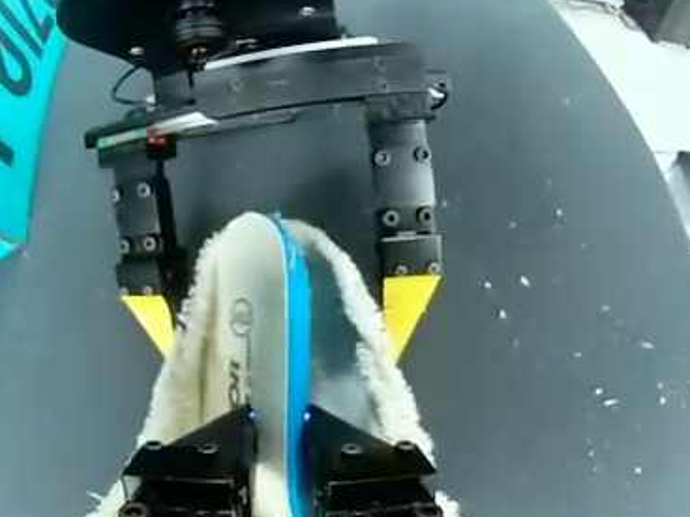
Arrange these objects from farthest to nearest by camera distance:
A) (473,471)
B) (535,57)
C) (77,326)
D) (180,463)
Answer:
(535,57)
(77,326)
(473,471)
(180,463)

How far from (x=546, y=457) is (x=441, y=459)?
5.1 cm

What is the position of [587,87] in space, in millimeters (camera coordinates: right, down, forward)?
(169, -114, 214)

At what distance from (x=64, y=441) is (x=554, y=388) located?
0.802ft

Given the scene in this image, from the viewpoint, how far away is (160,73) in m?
0.120

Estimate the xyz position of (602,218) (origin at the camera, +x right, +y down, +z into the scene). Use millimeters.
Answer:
(141, -22, 182)

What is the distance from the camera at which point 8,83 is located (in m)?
0.181

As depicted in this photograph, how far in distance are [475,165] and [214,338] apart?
0.150 m

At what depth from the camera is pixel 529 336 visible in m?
0.164

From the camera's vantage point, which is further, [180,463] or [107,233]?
[107,233]

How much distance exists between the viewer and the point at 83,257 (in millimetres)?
189

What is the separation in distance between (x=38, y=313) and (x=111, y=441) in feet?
0.298

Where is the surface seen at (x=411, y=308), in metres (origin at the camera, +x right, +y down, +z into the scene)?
(0.023, 0.017, 0.135)

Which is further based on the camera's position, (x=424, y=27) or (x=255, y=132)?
(x=424, y=27)

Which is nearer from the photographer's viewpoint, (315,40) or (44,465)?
(315,40)

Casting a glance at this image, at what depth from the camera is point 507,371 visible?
0.160 metres

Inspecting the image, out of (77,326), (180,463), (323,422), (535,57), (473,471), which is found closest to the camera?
(180,463)

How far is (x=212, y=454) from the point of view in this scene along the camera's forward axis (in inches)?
3.23

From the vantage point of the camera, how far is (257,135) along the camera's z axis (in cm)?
20.7

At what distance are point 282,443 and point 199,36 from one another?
0.110 m

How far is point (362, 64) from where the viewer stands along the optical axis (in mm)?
116

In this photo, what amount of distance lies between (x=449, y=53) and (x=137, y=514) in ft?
0.880

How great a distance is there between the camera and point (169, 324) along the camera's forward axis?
0.140 metres
